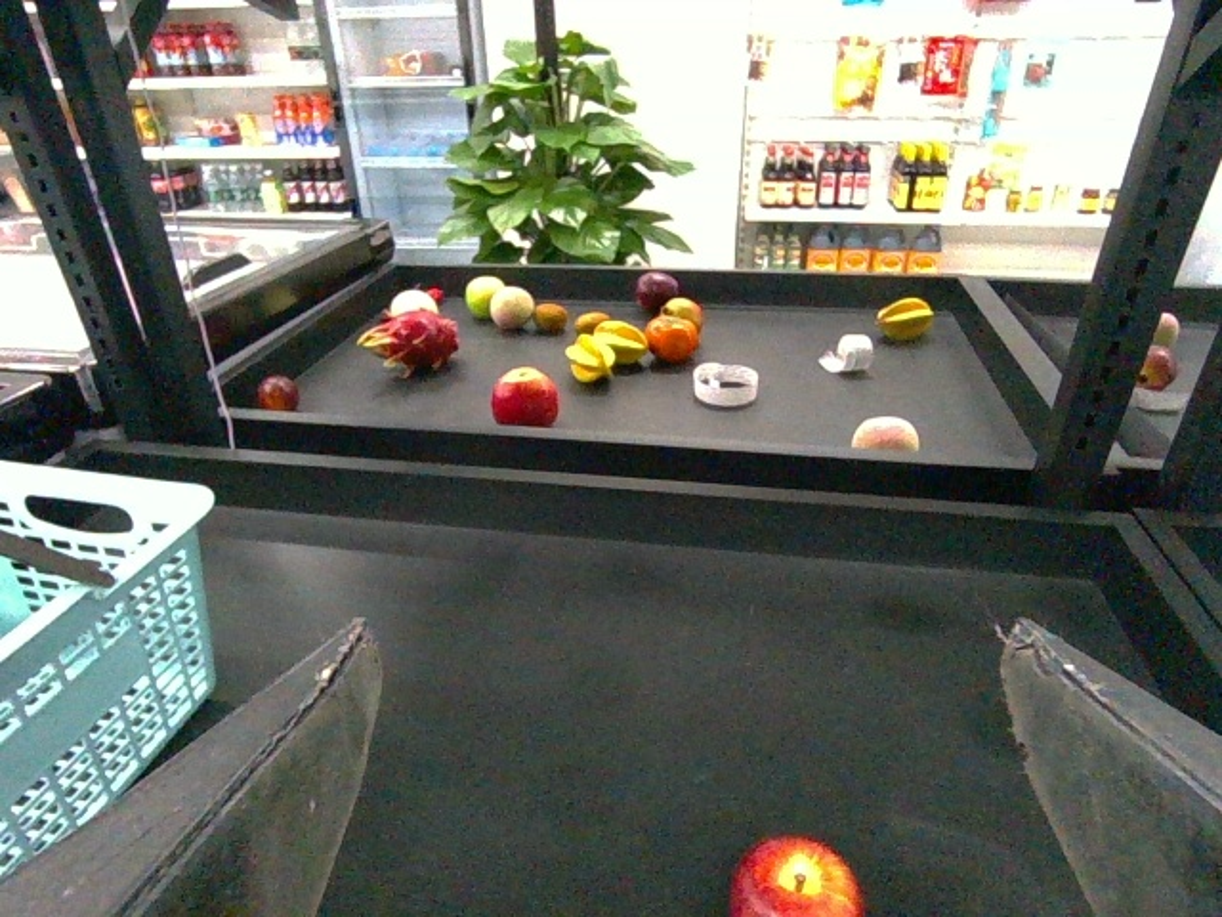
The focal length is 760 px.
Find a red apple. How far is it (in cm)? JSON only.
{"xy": [797, 881], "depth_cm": 45.4}
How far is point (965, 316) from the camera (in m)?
1.378
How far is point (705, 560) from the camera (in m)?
0.814
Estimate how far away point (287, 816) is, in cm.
7.6
